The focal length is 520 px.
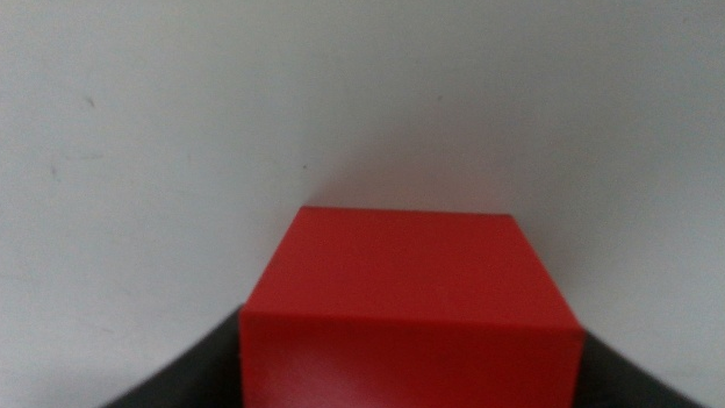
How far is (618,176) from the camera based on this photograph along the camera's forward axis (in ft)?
0.400

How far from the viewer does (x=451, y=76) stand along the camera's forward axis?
117mm

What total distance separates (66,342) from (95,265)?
0.027m

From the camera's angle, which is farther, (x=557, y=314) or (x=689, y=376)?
(x=689, y=376)

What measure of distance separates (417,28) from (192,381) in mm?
83

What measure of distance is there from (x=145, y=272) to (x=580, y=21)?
12.0cm

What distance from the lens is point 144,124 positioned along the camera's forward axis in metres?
0.125

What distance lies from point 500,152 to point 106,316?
112mm

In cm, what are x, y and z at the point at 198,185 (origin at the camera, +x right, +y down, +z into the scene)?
(-4.0, -0.5, 12.9)

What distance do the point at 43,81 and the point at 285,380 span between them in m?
0.092

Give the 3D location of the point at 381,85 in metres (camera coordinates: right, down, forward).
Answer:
(0.004, -0.027, 0.119)

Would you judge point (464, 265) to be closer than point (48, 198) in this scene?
Yes

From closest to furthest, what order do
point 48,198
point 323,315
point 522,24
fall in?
1. point 323,315
2. point 522,24
3. point 48,198

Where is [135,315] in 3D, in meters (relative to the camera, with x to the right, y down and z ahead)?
(-0.061, 0.030, 0.142)

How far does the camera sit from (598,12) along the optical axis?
0.111 m

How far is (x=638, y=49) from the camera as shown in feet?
0.371

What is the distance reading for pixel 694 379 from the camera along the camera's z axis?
0.137m

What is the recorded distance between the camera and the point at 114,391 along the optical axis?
0.497 ft

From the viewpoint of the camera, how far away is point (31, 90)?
0.125 metres

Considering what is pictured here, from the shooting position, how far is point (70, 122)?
12.7cm

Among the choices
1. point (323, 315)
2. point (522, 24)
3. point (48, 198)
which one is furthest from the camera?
point (48, 198)

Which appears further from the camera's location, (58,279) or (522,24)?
(58,279)

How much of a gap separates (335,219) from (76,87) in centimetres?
6.8
